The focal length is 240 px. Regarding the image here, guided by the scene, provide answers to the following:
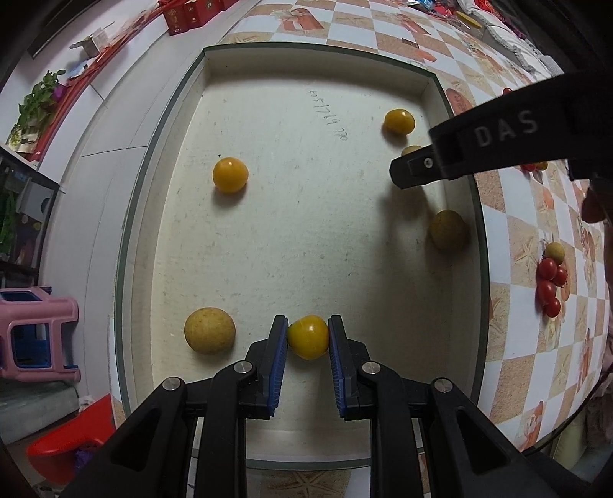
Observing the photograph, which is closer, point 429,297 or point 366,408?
point 366,408

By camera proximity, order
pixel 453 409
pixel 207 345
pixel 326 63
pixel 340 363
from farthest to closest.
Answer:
1. pixel 326 63
2. pixel 207 345
3. pixel 340 363
4. pixel 453 409

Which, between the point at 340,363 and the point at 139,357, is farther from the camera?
the point at 139,357

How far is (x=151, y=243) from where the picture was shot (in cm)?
12.6

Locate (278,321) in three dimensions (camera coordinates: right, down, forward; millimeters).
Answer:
(-15, 30, 114)

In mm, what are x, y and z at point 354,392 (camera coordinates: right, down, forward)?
(15, 44, 70)

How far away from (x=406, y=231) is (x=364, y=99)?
0.119 meters

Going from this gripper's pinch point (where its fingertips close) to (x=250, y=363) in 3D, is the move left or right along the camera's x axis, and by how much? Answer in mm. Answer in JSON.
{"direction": "left", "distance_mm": 21}

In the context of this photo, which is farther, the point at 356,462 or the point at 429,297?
the point at 429,297

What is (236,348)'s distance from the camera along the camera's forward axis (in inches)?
4.98

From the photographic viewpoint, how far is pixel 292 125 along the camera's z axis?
0.151 meters

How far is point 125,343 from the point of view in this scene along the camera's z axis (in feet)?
0.317

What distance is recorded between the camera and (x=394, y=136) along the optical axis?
15.8 cm

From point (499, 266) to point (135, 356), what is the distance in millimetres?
273

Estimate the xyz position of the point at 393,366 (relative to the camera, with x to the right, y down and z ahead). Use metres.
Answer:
(0.053, 0.066, 0.132)

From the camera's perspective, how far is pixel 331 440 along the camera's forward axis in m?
0.118

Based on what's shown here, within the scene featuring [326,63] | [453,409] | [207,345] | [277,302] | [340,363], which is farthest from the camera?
[326,63]

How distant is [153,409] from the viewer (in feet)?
0.169

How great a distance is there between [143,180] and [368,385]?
15.3cm

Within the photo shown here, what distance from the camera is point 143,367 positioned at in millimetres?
110

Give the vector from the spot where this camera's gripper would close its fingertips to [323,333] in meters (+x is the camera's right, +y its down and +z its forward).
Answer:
(0.007, 0.000, -0.020)

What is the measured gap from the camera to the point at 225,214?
0.137 meters

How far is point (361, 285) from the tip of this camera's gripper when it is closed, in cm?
3.8

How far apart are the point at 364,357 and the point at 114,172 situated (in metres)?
1.178

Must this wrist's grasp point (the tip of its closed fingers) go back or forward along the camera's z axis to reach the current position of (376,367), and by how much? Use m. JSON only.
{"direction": "back", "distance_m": 0.053}

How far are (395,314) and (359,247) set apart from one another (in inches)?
1.85

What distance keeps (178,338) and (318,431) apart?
0.106m
